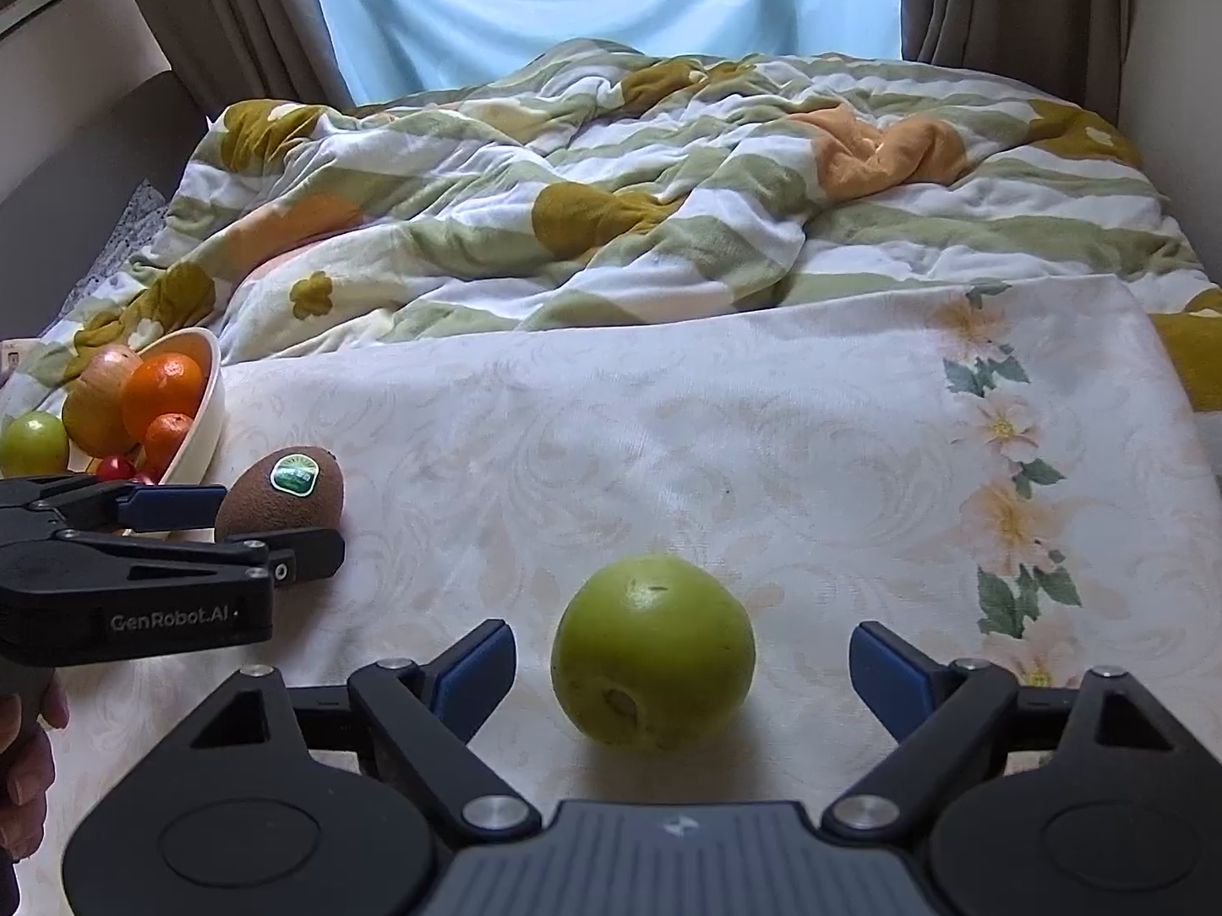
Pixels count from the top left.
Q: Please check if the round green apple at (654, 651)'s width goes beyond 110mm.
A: no
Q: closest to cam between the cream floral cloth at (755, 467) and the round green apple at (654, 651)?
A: the round green apple
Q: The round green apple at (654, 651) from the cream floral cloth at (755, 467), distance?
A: 9.8cm
